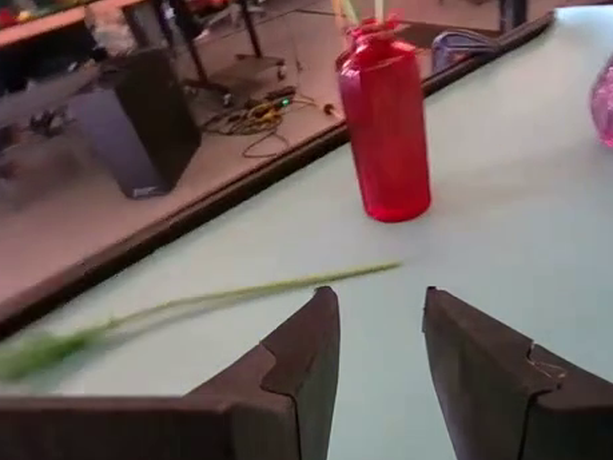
Prompt: Which is closer to the camera if you compare point column 287, row 50 and point column 132, row 338?
Response: point column 132, row 338

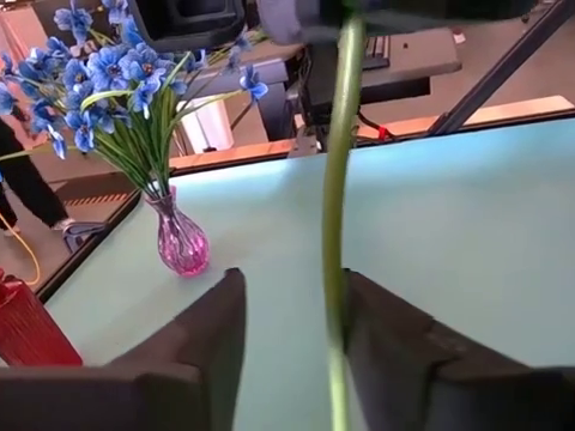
Prompt: Which is closer to the camera if you compare point column 216, row 37 and point column 467, row 206?
Response: point column 216, row 37

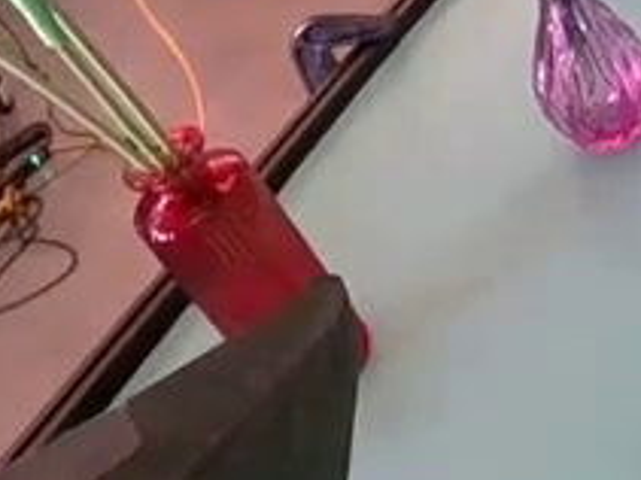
Prompt: Which is closer to the camera if you compare point column 22, row 232 and point column 205, row 381?
Response: point column 205, row 381

